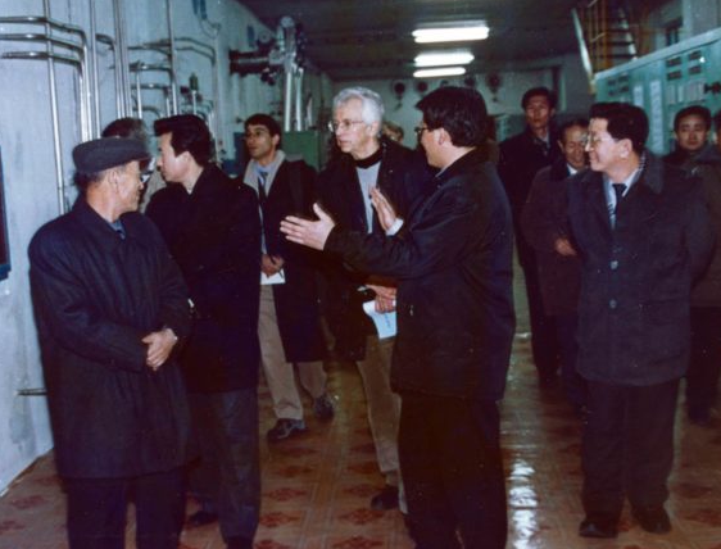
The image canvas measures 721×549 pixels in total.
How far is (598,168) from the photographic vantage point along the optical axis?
3.88 m

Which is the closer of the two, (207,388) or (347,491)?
(207,388)

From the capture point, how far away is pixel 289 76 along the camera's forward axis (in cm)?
1061

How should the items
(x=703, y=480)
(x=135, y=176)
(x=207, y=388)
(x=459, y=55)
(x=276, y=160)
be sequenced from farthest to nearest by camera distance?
(x=459, y=55) > (x=276, y=160) > (x=703, y=480) > (x=207, y=388) > (x=135, y=176)

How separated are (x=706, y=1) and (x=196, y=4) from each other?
209 inches

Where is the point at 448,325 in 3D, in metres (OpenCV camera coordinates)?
(0.26, 0.15, 3.21)

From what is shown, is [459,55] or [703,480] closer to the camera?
[703,480]

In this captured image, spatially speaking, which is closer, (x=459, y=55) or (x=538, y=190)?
(x=538, y=190)

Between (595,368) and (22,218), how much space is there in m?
2.75

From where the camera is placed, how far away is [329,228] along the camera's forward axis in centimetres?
311

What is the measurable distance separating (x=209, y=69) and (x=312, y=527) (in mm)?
5874

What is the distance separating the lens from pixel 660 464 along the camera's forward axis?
155 inches

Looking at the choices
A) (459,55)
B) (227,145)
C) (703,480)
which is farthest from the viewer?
(459,55)

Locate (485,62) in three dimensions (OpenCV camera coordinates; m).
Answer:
(2.41, -4.10, 21.14)

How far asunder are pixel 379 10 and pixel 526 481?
8.79m

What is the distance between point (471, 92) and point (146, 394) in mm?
1317

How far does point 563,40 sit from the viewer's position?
57.8 feet

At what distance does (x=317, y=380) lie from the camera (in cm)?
592

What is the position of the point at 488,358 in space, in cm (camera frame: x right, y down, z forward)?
(38, 25, 323)

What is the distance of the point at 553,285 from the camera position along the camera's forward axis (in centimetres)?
547

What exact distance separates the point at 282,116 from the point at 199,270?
8133mm

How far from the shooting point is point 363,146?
151 inches

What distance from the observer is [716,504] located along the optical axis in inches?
167
